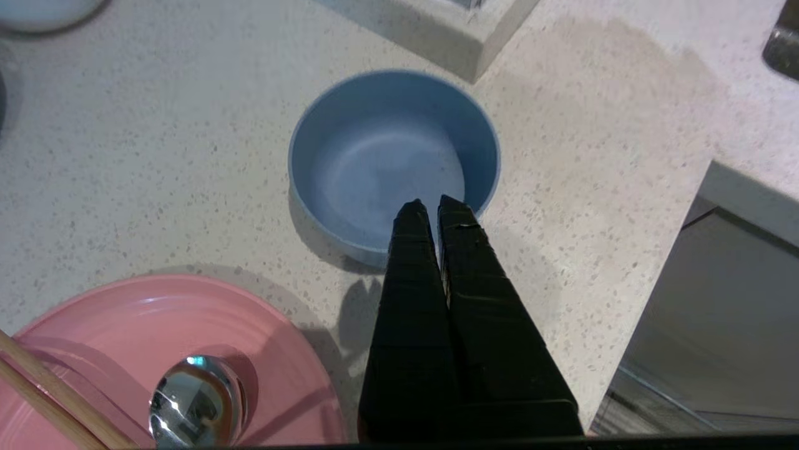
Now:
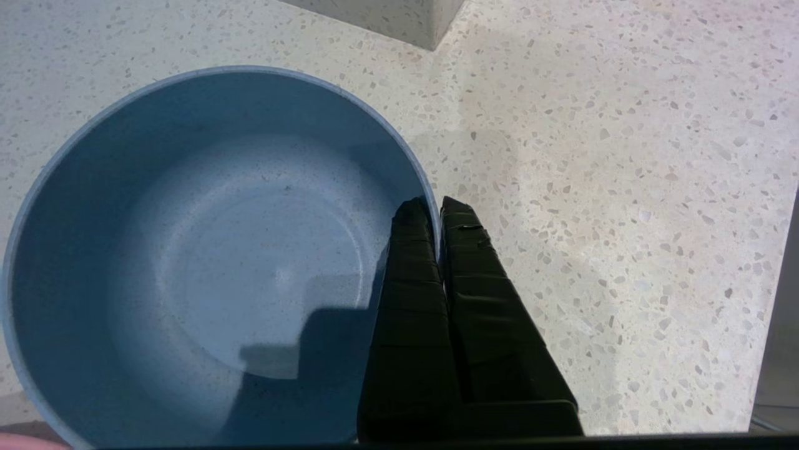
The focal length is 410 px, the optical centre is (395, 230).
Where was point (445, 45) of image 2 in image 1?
[482, 81]
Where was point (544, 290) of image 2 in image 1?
[525, 248]
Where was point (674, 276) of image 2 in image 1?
[605, 250]
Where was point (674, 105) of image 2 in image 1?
[625, 147]
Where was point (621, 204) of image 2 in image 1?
[580, 203]
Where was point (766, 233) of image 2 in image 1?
[664, 233]
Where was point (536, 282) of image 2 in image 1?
[521, 243]
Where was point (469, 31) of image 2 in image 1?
[499, 74]
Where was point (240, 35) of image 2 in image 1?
[340, 49]
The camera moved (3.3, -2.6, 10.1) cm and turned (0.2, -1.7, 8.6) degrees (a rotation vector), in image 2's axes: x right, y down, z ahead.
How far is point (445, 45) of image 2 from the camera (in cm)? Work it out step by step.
Same point in image 1: (482, 81)
Lens distortion: small
With the camera's turn undone = (482, 81) rotated by (-0.2, 1.7, -8.6) degrees = (471, 69)
Disparity in x = 471 − 445 = 26 px
Pixels from centre = 471 − 395 = 76 px
Depth = (focal length × move right − pixels from centre × move ahead) ÷ disparity = (410 × 3.3 − 76 × 10.1) ÷ 26 = (1353 − 767.6) ÷ 26 = 585.4 ÷ 26 = 22.5 cm
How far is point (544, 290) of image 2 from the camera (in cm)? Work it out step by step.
Same point in image 1: (525, 248)
Lens distortion: small
With the camera's turn undone = (525, 248) rotated by (-0.2, 1.7, -8.6) degrees = (540, 229)
Disparity in y = 229 − 290 = -61 px
Pixels from centre = 229 − 230 = -1 px
Depth = (focal length × move down − pixels from centre × move ahead) ÷ disparity = (410 × (-2.6) − (-1) × 10.1) ÷ (-61) = (-1066 − (-10.1)) ÷ (-61) = -1055.9 ÷ (-61) = 17.3 cm
